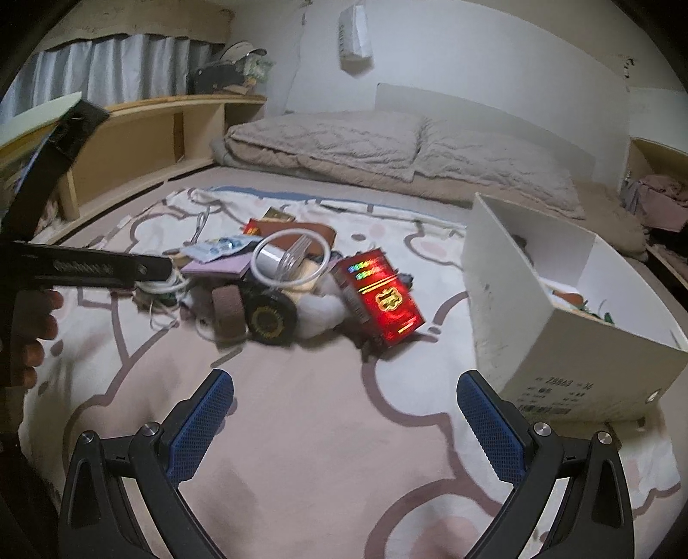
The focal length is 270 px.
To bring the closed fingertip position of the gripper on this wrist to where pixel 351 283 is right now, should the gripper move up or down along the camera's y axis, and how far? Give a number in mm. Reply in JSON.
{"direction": "up", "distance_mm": 48}

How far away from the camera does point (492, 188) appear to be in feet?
2.328

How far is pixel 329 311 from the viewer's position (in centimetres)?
22.5

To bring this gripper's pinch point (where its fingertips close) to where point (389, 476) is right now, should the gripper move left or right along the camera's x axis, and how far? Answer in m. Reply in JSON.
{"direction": "right", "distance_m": 0.026}

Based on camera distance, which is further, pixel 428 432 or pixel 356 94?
pixel 356 94

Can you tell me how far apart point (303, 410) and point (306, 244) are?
16.0 centimetres

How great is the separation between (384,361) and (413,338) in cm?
4.3

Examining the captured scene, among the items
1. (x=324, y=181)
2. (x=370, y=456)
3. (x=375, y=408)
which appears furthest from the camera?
(x=324, y=181)

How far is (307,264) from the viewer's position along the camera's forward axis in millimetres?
260

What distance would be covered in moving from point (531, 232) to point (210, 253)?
18.04 inches

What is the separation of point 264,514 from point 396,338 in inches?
6.65

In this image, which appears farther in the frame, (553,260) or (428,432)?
(553,260)

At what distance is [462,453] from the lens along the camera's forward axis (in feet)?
0.496

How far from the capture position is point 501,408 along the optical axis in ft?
0.246

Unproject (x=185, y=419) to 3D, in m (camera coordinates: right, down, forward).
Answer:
(-0.052, 0.040, 0.068)

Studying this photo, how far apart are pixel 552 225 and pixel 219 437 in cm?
50.8

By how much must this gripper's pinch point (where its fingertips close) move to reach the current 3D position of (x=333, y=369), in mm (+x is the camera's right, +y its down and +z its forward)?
(-12, 23, 83)

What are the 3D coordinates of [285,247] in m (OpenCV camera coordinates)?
(-0.068, -0.055, 0.288)

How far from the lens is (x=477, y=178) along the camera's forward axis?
71.8 cm

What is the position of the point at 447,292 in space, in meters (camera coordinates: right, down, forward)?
(0.129, -0.006, 0.323)

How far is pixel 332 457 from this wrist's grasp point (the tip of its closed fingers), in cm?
7.1

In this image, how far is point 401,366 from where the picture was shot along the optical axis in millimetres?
217

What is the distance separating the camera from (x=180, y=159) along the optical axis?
36.08 inches

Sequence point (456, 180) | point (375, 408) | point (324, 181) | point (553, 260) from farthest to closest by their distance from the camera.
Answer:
1. point (324, 181)
2. point (456, 180)
3. point (553, 260)
4. point (375, 408)

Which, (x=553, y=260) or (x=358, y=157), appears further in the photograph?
(x=358, y=157)

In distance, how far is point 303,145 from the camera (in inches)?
30.90

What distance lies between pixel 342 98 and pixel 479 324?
1178 millimetres
